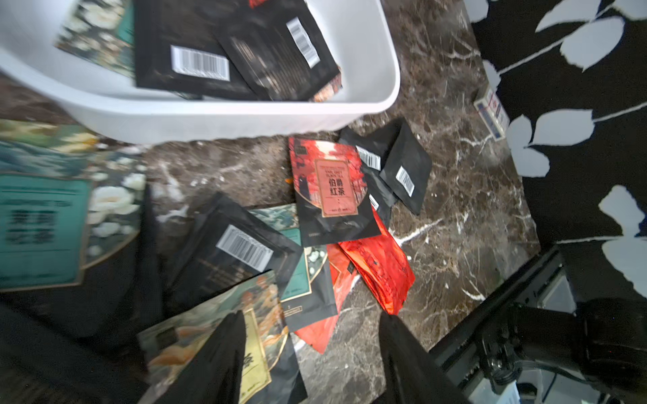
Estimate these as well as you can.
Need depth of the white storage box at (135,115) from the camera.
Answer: 3.8 in
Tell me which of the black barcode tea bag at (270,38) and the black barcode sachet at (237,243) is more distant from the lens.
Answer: the black barcode tea bag
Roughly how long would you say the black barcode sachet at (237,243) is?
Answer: 1.4 in
